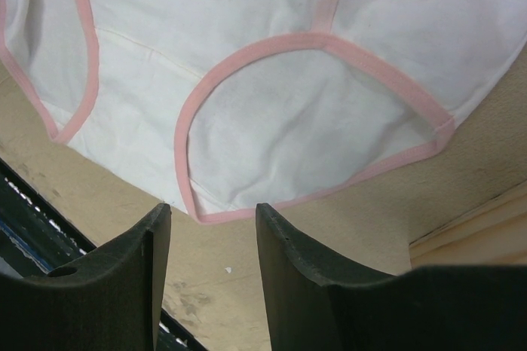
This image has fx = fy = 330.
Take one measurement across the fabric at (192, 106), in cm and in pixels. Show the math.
Physical span ≈ 27.3 cm
Endpoints: (35, 106), (476, 106)
Span in the image = 476 - 35 = 441 px
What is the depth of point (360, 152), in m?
0.18
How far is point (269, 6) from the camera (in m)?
0.16
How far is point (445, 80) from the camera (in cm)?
14.7
